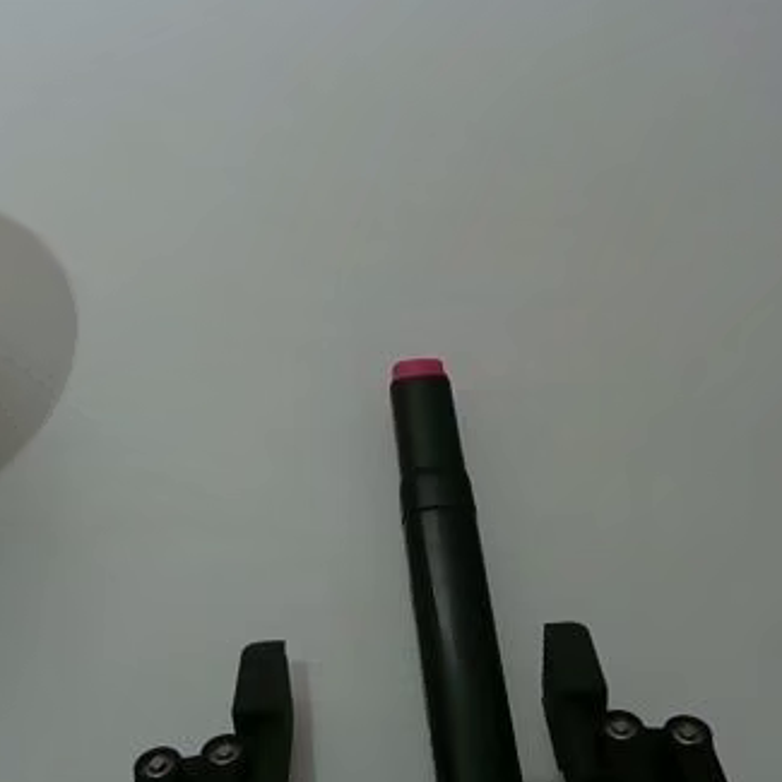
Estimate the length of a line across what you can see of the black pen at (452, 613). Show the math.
True size ≈ 1.4 cm
Opposite edges: (418, 618), (489, 608)
Apparent size = √((489 − 418)² + (618 − 608)²) = 72 px
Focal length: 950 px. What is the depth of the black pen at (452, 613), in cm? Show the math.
Distance = focal length × true size ÷ apparent size = 950 × 1.4 ÷ 72 = 18.5 cm
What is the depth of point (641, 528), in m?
0.214
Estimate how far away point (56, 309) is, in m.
0.237
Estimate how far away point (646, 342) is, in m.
0.239
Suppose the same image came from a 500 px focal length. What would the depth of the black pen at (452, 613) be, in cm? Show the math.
Distance = focal length × true size ÷ apparent size = 500 × 1.4 ÷ 72 = 9.7 cm
